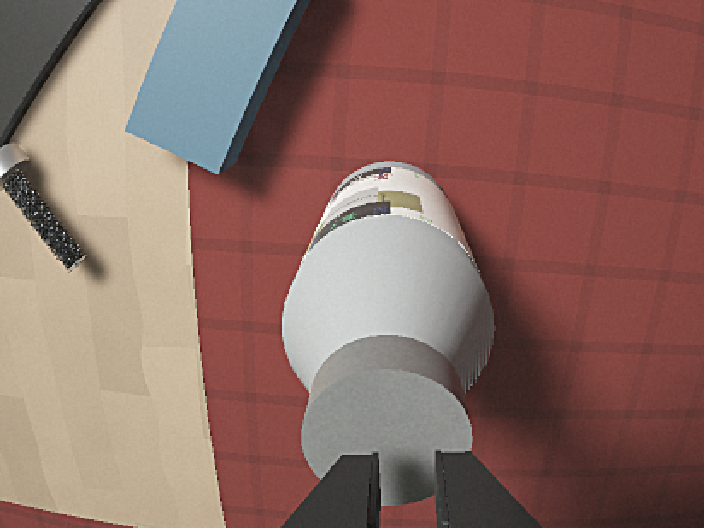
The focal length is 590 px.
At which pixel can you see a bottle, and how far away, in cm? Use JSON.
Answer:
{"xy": [388, 301], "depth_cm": 11.6}

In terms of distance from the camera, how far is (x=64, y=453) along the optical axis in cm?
28.9

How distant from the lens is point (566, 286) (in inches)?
9.46

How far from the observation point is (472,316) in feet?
0.414

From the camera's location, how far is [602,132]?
8.58 inches

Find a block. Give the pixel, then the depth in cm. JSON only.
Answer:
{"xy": [224, 43], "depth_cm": 19.3}

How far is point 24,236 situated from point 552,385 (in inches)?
10.11

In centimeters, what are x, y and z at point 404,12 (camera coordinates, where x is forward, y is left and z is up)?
(20.9, -1.8, 9.6)

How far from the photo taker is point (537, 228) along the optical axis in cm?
23.3

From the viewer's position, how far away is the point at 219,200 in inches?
9.38

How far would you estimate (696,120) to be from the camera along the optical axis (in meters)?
0.212

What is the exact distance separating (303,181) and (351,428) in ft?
0.491

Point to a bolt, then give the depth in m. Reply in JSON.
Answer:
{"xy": [17, 187], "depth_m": 0.224}

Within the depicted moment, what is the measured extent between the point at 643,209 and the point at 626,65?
6.1 cm

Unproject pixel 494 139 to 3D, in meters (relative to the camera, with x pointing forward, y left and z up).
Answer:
(0.223, -0.056, 0.049)

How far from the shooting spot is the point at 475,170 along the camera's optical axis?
0.227 metres

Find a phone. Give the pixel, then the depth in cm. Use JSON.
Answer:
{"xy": [9, 26], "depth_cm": 20.9}
